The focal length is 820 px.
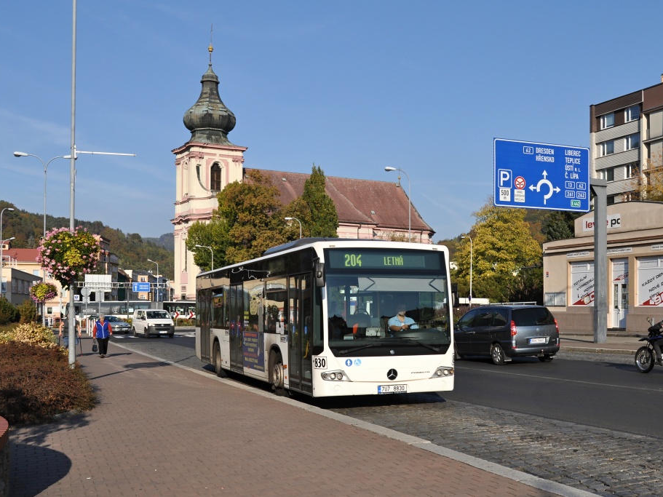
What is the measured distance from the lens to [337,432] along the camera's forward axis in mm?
10188

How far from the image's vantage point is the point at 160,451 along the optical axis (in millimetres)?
9095

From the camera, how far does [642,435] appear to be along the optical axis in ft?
32.9

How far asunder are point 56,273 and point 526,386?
11.4 metres

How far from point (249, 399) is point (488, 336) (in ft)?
35.2

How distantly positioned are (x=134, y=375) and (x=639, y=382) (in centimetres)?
1139

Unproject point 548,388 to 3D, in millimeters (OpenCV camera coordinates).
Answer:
(4306, 2774, 16166)

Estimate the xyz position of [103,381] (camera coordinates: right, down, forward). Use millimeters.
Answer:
(-4922, 2878, 17755)

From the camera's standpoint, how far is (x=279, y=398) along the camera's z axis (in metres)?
14.4

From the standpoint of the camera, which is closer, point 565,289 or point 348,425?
point 348,425

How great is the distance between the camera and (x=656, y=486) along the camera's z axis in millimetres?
7165

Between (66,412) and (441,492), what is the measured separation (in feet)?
23.3

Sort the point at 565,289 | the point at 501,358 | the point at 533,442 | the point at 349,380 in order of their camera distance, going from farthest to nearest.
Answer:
1. the point at 565,289
2. the point at 501,358
3. the point at 349,380
4. the point at 533,442

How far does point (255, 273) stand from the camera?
55.6ft

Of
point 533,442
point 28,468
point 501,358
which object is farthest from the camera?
point 501,358

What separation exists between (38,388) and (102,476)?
4.11 m

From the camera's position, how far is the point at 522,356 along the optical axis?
83.4ft

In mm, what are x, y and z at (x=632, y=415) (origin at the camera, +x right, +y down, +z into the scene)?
(4390, 2439, 11843)

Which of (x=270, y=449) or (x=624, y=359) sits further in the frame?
(x=624, y=359)

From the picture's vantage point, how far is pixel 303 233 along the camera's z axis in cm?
7799

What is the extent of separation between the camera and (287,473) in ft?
25.4

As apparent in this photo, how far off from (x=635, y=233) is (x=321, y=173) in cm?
4331

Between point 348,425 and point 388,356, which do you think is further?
point 388,356
